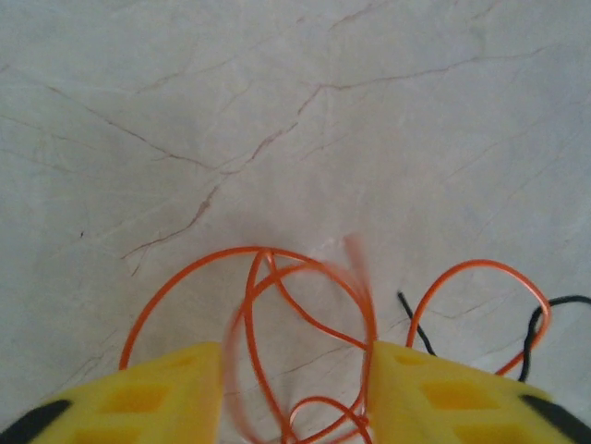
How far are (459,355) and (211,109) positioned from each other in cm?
13.1

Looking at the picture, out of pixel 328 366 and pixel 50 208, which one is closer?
pixel 50 208

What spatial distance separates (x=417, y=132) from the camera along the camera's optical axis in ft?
0.379

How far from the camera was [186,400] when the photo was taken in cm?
6.4

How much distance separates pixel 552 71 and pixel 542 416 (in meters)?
0.129

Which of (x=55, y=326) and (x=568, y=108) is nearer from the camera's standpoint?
(x=55, y=326)

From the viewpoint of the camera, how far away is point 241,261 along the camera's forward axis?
101 millimetres

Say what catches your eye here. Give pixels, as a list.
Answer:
- orange cable [259,251]

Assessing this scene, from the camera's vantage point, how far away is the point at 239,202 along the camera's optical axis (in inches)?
3.84

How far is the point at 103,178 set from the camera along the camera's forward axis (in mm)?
84

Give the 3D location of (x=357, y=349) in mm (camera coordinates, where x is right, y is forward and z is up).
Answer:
(23, 124, -43)

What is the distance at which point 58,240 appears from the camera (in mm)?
83

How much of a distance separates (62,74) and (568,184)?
181mm

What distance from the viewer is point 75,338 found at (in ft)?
0.290

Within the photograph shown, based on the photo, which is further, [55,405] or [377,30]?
[377,30]

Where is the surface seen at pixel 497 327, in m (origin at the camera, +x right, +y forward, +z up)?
(0.087, 0.150, -0.044)

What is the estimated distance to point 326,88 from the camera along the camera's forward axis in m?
0.100

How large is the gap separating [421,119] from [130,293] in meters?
0.099
